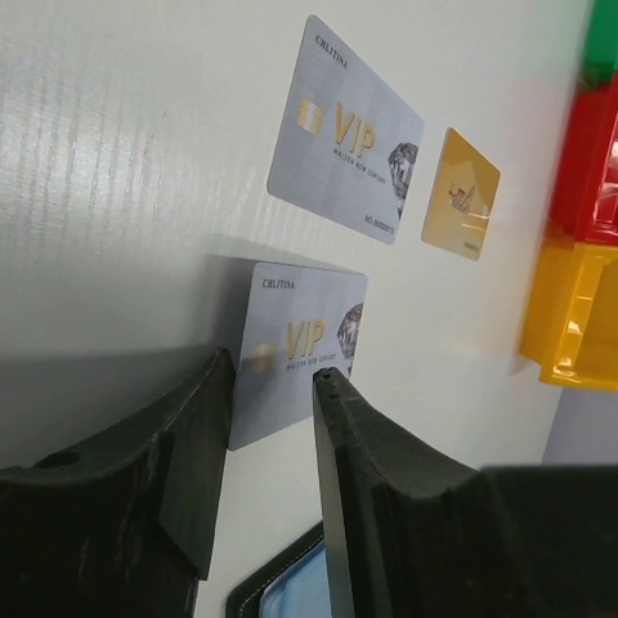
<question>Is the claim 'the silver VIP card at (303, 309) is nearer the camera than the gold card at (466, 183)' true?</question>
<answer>yes</answer>
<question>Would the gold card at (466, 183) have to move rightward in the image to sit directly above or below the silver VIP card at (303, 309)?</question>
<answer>no</answer>
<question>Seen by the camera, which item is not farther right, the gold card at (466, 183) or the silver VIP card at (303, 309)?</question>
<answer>the silver VIP card</answer>
